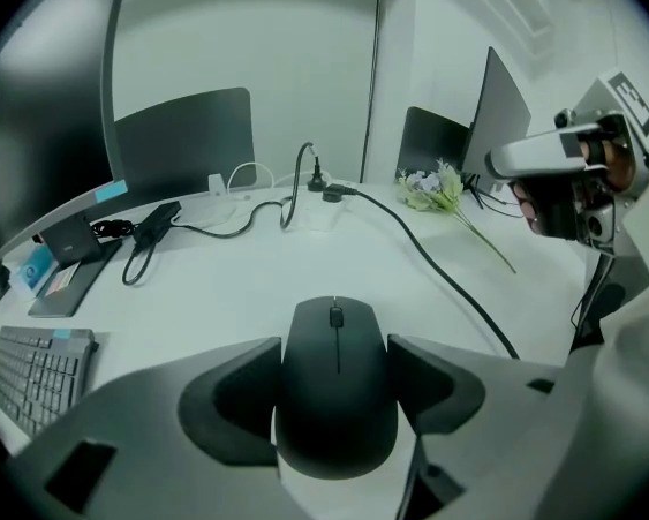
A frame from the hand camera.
(1) What distance is the computer mouse at x=337, y=405 from the camera at, in meters? Return JSON.
Solution: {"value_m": 0.081}
(2) Could you estimate how far the point at x=375, y=341 is from the camera, in meters? Return JSON.
Solution: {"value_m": 0.112}
(3) The white tabletop at x=248, y=271 and the point at x=432, y=249: which is further from the camera? Return JSON.
Solution: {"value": "point at x=432, y=249"}
(4) So how far away from us is the point at x=232, y=178 in this picture, in meters? Return JSON.
Solution: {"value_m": 0.379}
(5) Verify: the point at x=271, y=189 has smaller depth from the camera than the point at x=398, y=329. Return JSON.
Solution: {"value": false}
(6) Can you tell how far the point at x=323, y=286 is from the camera, in meters? Return JSON.
Solution: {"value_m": 0.187}
